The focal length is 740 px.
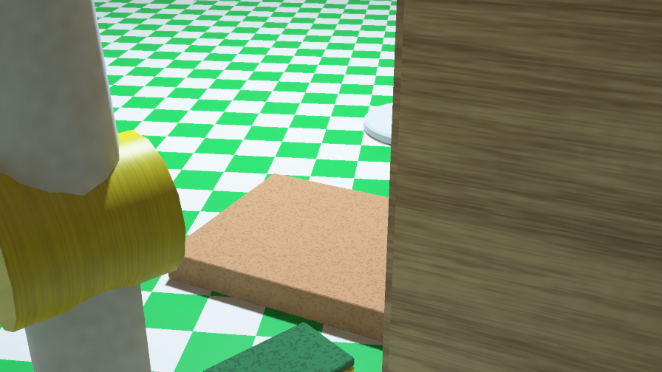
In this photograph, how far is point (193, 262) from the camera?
62.1 centimetres

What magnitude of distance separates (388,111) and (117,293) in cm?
67.9

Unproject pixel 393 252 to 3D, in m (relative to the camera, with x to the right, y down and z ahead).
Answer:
(0.034, 0.036, 0.406)

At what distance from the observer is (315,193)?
2.411 ft

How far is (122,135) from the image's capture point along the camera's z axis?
362 millimetres

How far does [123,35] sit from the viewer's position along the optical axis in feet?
4.649

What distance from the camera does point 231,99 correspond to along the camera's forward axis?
1079mm

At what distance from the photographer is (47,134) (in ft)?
1.023

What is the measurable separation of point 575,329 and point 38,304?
25.8 cm

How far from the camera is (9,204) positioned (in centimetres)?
30.9

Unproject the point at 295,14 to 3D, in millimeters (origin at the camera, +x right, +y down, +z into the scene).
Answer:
(-75, -367, 1590)

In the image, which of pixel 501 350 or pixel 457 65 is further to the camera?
pixel 501 350

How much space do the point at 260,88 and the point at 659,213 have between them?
0.845 meters

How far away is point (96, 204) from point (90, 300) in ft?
0.159

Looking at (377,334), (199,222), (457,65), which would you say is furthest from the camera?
(199,222)

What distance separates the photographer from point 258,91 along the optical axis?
1.113 metres

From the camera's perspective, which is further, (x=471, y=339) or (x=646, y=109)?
(x=471, y=339)

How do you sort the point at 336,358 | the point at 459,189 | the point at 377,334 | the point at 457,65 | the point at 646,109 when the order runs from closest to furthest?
the point at 646,109
the point at 457,65
the point at 459,189
the point at 336,358
the point at 377,334

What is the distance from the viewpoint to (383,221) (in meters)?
0.682

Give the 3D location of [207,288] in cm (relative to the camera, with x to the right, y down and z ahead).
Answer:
(-10.3, 8.7, 62.6)

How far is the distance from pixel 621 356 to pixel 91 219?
0.867 feet

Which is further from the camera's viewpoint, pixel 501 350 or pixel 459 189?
pixel 501 350

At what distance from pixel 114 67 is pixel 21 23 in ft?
3.170
